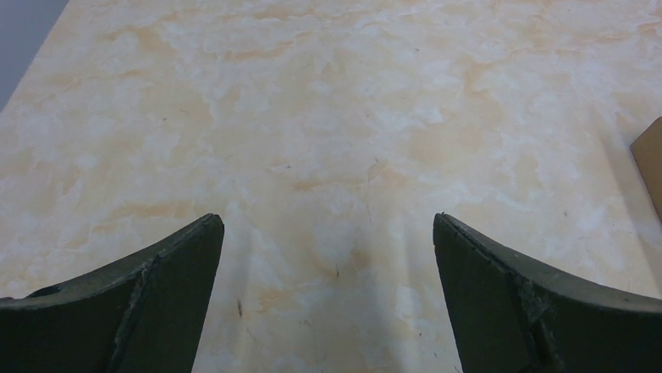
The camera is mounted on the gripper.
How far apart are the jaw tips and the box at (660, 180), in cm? 20.1
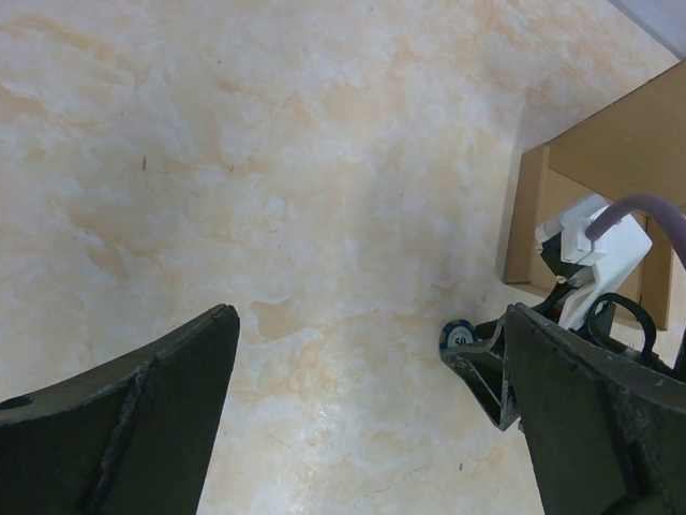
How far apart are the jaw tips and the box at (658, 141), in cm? 38.1
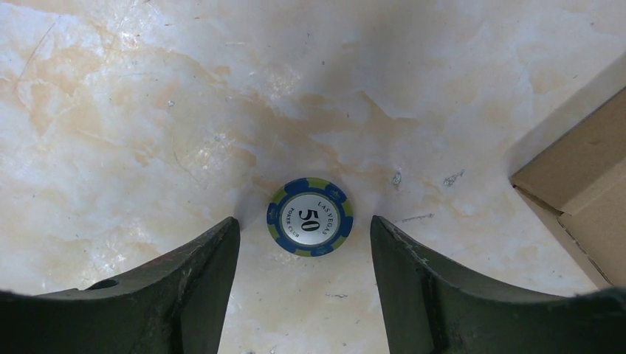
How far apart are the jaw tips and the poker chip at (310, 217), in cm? 0.4
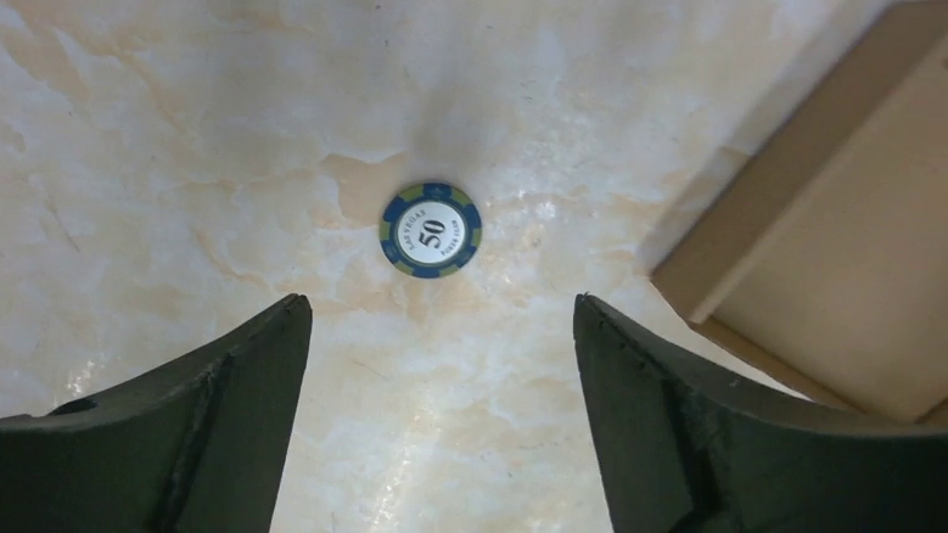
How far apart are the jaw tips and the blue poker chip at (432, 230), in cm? 6.1
